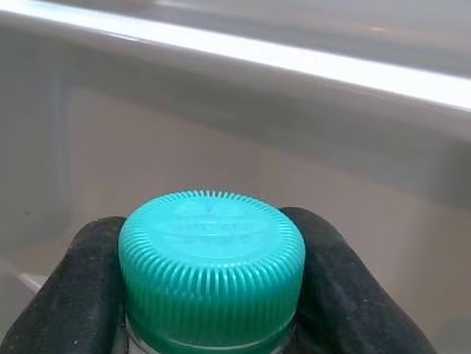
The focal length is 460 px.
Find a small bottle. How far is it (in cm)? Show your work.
Position in the image: (212, 260)
Endpoints: (131, 334), (291, 333)
Apparent span = √((291 - 131)² + (334 - 333)²) = 160 px
Physical span ≈ 2.5 cm
Distance = focal length × physical span / apparent span = 460 × 2.5 / 160 = 7.2 cm
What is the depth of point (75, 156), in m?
0.355
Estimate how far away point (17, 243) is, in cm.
37.3
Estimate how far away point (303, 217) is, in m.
0.084
